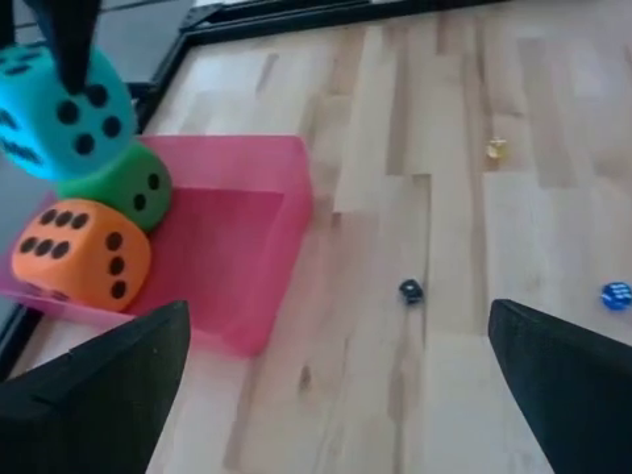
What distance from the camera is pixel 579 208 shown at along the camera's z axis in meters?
0.34

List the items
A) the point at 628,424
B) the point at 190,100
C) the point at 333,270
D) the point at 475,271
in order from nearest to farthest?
the point at 628,424 → the point at 475,271 → the point at 333,270 → the point at 190,100

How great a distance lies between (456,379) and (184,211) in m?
0.30

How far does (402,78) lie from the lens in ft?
1.60

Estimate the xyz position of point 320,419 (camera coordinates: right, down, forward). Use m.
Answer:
(0.003, 0.126, 0.294)

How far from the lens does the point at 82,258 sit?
32.9cm

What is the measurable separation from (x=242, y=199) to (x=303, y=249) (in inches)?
3.76

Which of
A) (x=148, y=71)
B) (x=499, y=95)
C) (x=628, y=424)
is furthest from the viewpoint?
(x=148, y=71)

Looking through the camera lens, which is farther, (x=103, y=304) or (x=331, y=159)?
(x=331, y=159)

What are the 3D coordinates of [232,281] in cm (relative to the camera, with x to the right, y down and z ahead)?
(-7.5, 3.9, 37.8)

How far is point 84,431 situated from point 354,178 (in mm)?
371

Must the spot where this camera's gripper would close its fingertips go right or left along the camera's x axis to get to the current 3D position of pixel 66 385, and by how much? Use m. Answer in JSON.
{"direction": "left", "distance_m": 0.044}

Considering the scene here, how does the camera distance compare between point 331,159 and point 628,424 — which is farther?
point 331,159

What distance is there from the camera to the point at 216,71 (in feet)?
1.94

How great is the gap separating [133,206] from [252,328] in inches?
7.11

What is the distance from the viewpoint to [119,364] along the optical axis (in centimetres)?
7.2

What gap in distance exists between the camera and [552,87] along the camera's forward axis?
1.398ft

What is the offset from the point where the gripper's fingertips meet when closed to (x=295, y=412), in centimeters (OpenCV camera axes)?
(-2.2, 10.4, 19.0)

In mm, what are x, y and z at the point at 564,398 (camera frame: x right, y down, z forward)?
(48, 31, 83)

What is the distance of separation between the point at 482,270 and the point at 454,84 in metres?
0.23

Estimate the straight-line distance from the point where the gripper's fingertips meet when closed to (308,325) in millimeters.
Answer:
233

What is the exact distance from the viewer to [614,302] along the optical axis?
0.29 meters

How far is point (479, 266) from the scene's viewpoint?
1.092 ft

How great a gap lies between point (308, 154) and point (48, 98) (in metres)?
0.24

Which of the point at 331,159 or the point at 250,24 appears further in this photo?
the point at 250,24

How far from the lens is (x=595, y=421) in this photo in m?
0.07

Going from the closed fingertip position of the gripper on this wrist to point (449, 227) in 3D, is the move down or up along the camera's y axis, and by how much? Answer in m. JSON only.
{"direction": "up", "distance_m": 0.028}
